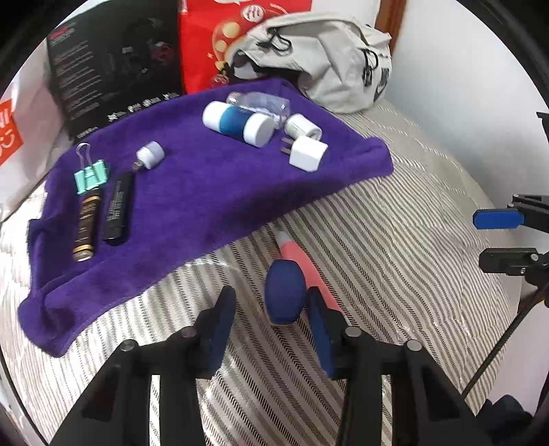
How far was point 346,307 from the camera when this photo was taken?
13.8cm

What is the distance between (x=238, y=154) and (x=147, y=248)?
13.6 centimetres

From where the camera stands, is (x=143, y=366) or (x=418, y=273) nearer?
(x=143, y=366)

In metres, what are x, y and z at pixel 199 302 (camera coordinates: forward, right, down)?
(0.131, -0.048, 0.044)

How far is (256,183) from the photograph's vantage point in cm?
18.3

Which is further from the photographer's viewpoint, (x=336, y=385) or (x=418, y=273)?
(x=418, y=273)

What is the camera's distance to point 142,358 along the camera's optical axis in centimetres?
6.2

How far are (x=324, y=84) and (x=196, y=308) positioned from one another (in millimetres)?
336

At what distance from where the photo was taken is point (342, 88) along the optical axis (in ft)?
0.80

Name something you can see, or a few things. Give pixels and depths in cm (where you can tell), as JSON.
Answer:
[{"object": "purple towel", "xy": [206, 192], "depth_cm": 17.4}, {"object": "blue-and-white cylinder", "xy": [237, 124], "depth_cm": 18.9}, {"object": "clear bottle", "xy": [261, 103]}, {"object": "gold-black tube", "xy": [86, 226]}, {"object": "mint binder clip", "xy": [92, 177]}, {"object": "pink tube", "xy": [302, 264]}]

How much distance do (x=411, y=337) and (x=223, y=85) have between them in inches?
16.22

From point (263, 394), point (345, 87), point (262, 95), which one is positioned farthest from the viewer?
point (345, 87)

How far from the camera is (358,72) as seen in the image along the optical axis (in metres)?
0.22

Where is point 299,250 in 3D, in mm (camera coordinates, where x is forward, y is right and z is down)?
(147, 20, 9)

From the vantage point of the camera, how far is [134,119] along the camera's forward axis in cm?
19.2

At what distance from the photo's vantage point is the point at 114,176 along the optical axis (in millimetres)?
176

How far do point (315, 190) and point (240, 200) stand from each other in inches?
2.57

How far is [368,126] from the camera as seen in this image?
0.937ft
